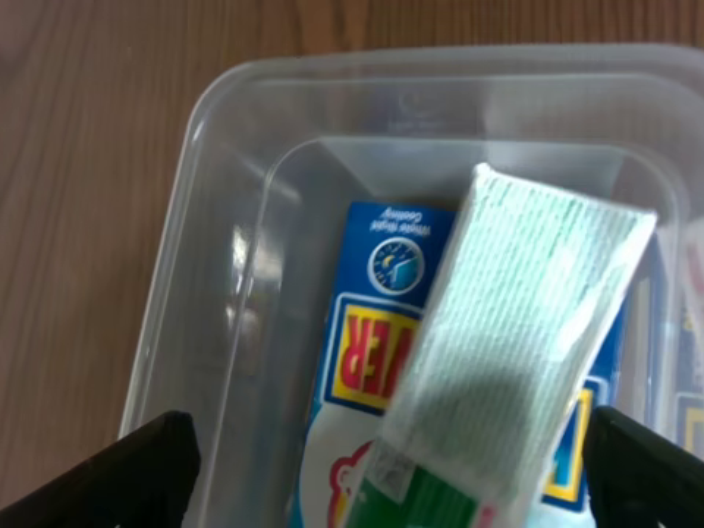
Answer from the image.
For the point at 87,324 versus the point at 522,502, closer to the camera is the point at 522,502.
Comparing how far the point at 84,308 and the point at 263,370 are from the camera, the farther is the point at 84,308.
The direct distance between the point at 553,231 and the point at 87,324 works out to two hundred fifty-eight millimetres.
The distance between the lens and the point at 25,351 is two hundred ninety-four millimetres.
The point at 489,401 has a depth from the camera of one hundred twenty-four millimetres.
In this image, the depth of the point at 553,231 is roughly one hundred twenty-four millimetres.
